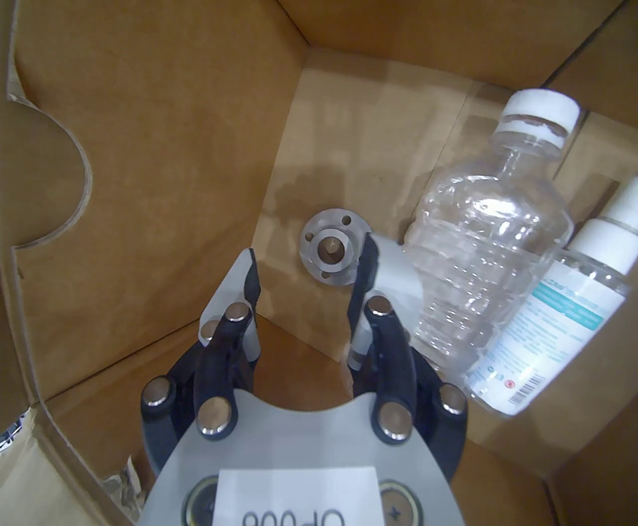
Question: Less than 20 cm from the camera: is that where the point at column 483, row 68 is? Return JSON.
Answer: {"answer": true}

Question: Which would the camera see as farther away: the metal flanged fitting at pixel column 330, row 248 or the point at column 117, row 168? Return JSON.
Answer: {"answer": "metal flanged fitting at pixel column 330, row 248"}

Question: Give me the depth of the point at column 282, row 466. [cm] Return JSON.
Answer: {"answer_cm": 5.0}

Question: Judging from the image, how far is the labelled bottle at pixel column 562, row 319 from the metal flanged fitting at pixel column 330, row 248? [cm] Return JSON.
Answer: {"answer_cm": 13.1}

